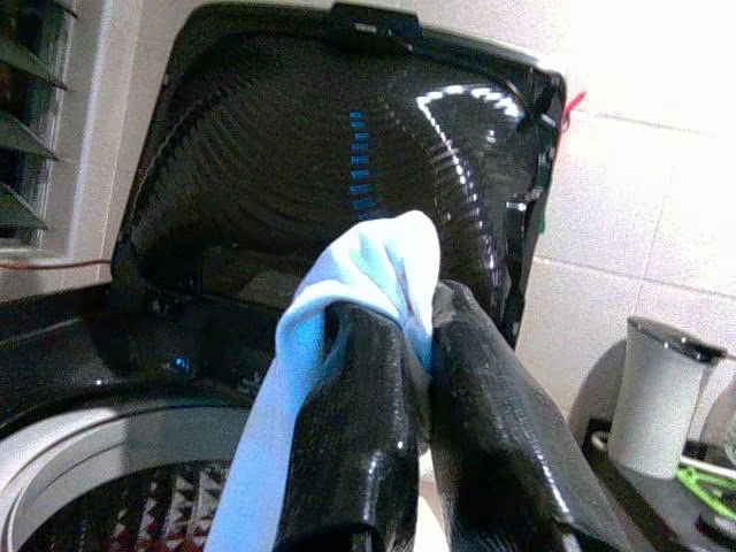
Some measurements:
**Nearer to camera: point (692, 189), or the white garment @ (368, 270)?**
The white garment @ (368, 270) is the nearer one.

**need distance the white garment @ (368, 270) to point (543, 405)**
Estimated: 3.5 cm.

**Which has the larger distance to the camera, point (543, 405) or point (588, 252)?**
That would be point (588, 252).

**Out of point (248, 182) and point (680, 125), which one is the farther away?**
I'd go with point (680, 125).

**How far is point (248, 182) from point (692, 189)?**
Best guess: 86.0 cm.

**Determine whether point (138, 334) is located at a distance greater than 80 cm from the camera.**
no

